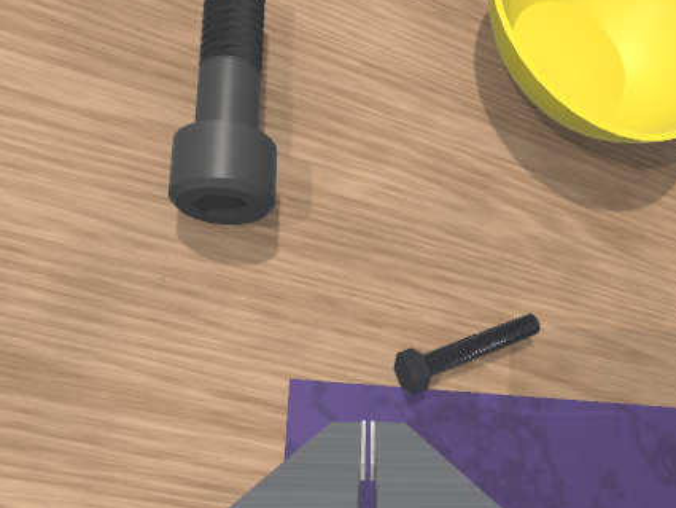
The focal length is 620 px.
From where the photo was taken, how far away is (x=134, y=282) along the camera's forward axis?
0.19 metres

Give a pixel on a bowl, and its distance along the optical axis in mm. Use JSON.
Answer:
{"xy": [605, 27], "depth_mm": 278}

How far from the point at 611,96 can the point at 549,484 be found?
167 mm

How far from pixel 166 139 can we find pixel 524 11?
0.531 ft

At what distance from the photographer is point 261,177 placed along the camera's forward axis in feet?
0.59

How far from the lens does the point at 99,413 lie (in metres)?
0.17

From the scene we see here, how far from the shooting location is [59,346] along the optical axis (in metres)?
0.18

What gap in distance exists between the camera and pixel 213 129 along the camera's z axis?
17.9 centimetres

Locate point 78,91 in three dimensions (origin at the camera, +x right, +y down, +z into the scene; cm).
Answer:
(-8.1, -5.1, 20.4)

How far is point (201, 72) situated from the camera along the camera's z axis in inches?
7.74

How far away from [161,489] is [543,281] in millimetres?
150

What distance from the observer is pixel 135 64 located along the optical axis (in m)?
0.21

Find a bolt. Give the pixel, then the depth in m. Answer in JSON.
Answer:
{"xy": [458, 352], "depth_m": 0.199}

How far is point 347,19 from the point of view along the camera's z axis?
0.799 ft

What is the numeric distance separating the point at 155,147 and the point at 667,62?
0.22m

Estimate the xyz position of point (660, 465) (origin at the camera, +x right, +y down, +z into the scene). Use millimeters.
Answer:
(120, 79, 217)
